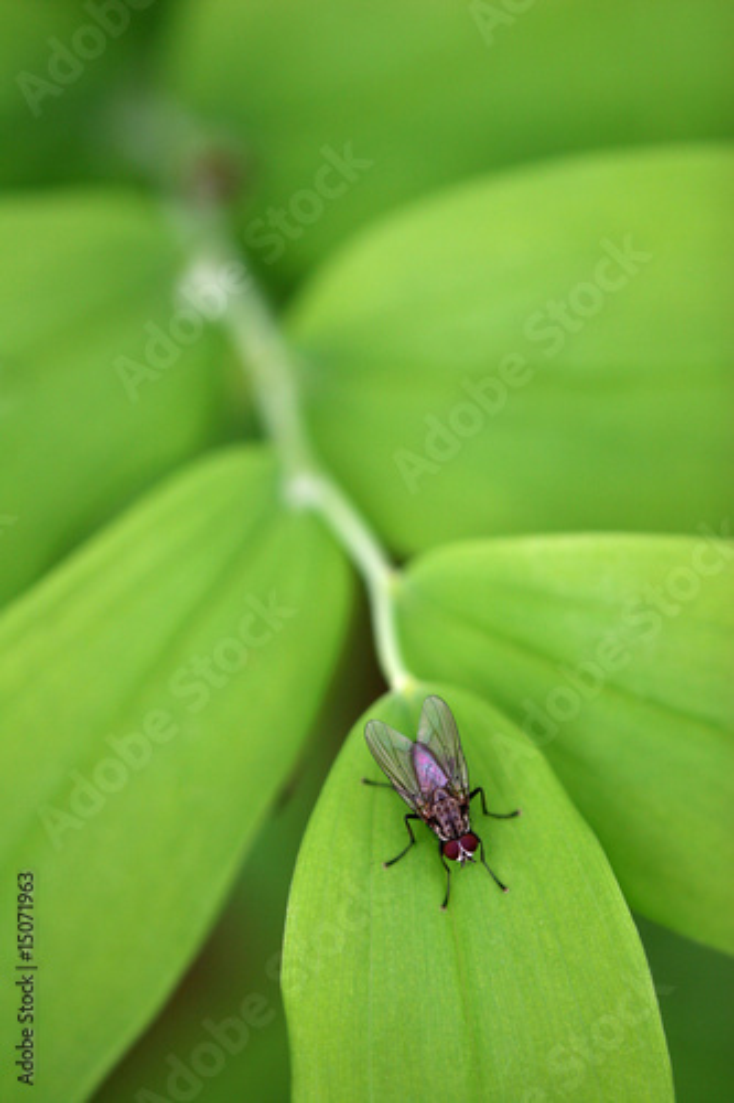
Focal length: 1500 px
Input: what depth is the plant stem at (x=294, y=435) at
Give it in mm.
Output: 83 mm
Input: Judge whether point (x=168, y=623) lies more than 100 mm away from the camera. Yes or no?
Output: no
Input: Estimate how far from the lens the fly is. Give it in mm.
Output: 69 mm
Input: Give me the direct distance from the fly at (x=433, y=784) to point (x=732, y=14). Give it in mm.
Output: 49 mm
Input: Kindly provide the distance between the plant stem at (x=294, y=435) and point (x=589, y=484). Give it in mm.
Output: 16 mm
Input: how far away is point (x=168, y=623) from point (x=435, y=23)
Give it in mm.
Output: 40 mm
